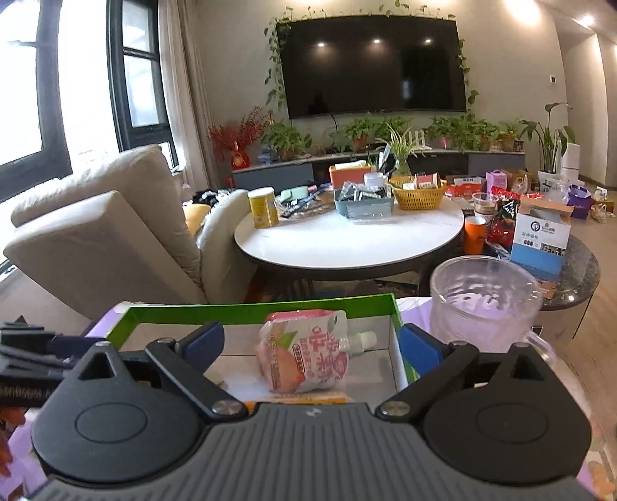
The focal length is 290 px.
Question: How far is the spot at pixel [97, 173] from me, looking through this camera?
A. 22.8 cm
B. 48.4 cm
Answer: B

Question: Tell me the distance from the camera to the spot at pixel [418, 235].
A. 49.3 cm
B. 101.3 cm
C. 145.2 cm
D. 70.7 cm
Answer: D

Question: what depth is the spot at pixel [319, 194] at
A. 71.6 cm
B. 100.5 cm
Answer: B

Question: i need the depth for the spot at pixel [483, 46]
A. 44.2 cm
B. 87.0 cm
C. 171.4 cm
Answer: C

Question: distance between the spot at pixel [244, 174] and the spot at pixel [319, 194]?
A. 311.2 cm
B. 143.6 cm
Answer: B

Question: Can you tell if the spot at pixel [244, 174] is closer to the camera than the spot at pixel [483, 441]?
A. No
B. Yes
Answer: A

